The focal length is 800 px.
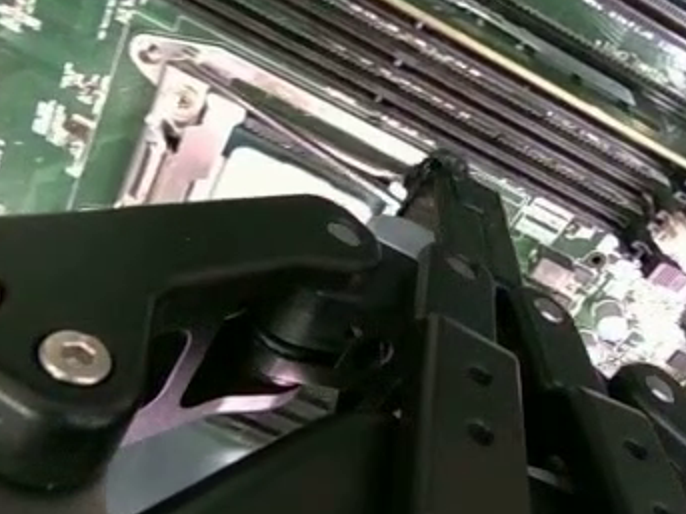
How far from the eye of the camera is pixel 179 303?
0.093 metres

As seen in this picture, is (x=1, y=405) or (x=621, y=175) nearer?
(x=1, y=405)

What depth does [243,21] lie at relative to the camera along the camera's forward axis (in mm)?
184

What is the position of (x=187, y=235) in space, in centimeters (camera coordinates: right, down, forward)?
(-1.9, -0.3, 10.0)

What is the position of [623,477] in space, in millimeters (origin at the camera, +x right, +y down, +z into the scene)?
(31, 24, 86)

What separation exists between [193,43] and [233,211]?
0.097m

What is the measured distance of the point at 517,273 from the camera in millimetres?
136

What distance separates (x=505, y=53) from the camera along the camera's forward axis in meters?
0.156

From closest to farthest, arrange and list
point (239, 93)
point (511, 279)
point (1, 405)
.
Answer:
point (1, 405), point (511, 279), point (239, 93)

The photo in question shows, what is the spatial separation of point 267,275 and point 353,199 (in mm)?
102

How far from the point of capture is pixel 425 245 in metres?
0.132

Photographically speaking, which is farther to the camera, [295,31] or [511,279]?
[295,31]

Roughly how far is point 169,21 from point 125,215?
10.7 centimetres

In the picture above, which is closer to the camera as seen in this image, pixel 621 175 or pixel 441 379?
pixel 441 379

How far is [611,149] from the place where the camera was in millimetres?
191

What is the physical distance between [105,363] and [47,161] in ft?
0.517

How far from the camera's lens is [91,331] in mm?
79

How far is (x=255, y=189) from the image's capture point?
20.5 centimetres

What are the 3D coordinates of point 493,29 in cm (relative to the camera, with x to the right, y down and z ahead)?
(3.1, -4.6, 15.9)

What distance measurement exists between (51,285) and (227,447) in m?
0.203

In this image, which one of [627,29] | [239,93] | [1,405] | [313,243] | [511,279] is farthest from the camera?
[239,93]

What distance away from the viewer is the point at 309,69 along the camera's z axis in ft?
0.620

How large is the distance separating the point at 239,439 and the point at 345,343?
0.172 metres
